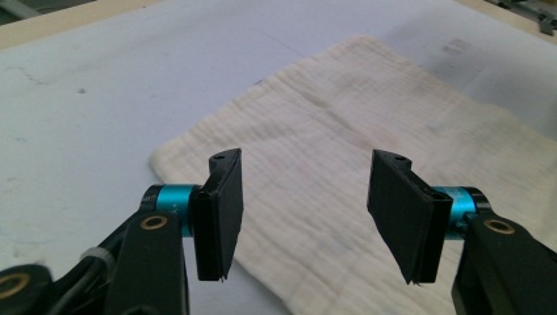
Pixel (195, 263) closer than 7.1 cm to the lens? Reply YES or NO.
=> NO
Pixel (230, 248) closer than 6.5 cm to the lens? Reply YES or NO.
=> NO
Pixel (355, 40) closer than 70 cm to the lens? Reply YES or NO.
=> YES
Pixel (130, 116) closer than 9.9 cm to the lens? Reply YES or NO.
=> NO
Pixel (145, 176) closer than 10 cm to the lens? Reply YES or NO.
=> NO
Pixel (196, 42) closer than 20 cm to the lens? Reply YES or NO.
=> NO
